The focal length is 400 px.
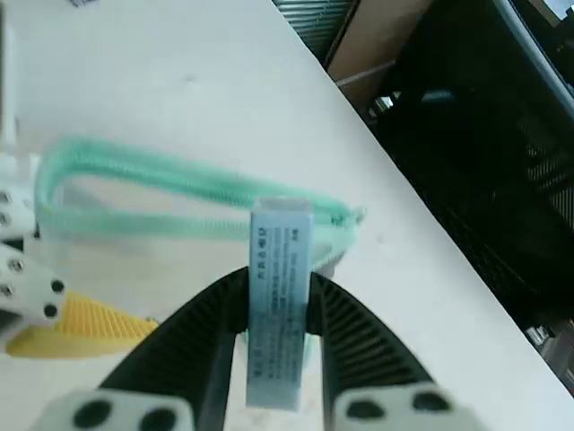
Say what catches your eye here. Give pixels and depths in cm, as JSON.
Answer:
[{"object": "small white stationery stick", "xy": [280, 243], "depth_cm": 11.5}]

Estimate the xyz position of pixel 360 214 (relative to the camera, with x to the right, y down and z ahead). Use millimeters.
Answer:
(78, -2, 475)

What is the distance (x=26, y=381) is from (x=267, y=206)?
25.3 centimetres

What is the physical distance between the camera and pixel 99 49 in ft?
1.394

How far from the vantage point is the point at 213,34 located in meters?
0.514

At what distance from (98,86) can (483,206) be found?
0.552 meters

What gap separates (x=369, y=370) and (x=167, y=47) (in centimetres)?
47.5

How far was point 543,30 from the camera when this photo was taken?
1321 mm

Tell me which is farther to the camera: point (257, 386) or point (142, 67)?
point (142, 67)

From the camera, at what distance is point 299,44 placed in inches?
22.92

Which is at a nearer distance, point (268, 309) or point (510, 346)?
point (268, 309)

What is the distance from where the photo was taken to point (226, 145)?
0.437 meters

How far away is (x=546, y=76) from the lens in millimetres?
420

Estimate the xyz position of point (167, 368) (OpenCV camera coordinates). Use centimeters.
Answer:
(-2.6, 3.1, 8.2)

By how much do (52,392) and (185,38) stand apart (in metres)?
0.399

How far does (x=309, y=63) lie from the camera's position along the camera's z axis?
56.9 cm

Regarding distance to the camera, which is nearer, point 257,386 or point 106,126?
point 257,386

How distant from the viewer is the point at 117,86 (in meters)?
0.413
